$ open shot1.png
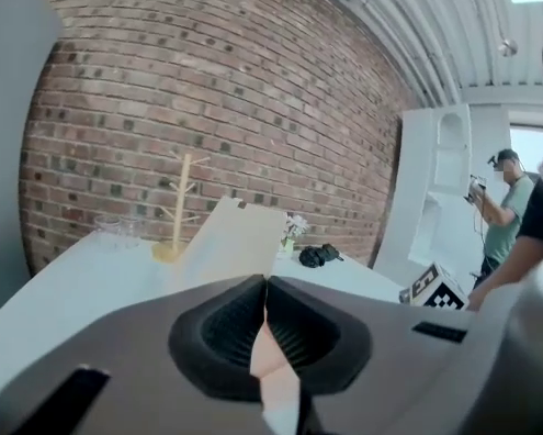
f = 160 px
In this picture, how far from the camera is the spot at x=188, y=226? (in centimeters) 60.6
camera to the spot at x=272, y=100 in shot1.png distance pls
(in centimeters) 61.3
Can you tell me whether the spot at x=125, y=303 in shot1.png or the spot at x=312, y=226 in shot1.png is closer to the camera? spot at x=125, y=303 in shot1.png
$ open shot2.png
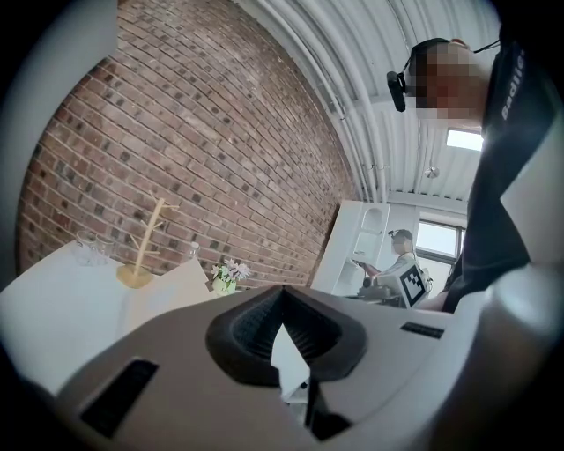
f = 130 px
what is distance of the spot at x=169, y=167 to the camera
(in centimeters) 44.4
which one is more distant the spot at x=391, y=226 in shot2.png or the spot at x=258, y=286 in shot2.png spot at x=391, y=226 in shot2.png
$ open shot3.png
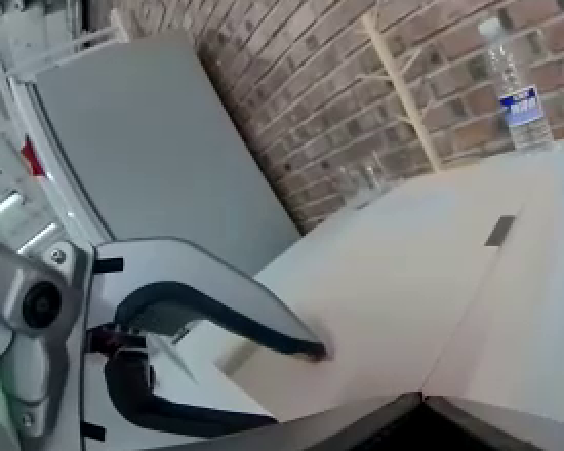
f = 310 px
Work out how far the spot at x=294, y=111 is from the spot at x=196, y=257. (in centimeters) 84.4
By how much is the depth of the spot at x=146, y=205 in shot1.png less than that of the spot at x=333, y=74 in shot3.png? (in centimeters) 22.0
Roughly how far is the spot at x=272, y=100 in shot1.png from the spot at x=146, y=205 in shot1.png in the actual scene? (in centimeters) 66.9
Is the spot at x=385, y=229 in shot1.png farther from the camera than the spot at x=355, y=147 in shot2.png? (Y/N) N
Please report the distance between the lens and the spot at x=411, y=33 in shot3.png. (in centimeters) 52.1
